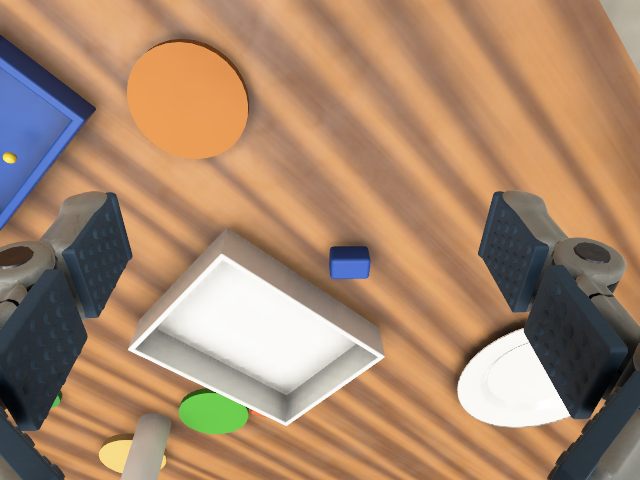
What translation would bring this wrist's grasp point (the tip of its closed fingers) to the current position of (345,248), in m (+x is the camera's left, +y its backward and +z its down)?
(-0.030, -0.336, 0.014)

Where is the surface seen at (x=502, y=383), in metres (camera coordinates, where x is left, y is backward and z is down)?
(-0.240, -0.617, 0.189)

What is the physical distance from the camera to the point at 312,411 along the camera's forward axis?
64.6 centimetres

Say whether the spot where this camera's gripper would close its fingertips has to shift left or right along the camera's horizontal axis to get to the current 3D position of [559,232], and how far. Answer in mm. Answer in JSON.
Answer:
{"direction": "right", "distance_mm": 64}

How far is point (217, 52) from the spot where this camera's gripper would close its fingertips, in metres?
0.273

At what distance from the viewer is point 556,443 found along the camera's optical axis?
0.715 m

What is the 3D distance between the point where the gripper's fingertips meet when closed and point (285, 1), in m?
0.271

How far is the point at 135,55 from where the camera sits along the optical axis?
14.45 inches

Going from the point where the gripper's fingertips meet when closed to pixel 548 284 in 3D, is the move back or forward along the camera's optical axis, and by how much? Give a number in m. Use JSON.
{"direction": "back", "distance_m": 0.033}

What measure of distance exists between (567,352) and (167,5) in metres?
0.357

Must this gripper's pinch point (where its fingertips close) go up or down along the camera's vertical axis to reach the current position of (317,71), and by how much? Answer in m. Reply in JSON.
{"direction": "up", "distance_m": 0.131}

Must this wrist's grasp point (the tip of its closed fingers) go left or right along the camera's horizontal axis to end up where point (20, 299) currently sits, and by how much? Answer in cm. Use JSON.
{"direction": "left", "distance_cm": 5.7}

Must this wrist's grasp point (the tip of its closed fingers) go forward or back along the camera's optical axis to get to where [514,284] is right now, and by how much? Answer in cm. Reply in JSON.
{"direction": "back", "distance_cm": 1.8}

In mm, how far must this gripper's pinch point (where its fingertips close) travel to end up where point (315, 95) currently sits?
276

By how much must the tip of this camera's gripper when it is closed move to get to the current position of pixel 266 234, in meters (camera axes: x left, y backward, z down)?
(0.050, -0.331, 0.000)

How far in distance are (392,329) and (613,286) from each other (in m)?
0.461

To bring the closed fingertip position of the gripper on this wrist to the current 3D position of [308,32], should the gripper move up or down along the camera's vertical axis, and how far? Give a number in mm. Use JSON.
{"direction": "up", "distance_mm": 155}

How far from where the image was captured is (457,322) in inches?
21.81

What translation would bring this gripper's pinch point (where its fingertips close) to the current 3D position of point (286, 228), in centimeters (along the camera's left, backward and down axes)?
(3.0, -32.7, -0.6)

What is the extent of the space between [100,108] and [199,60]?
0.325 feet
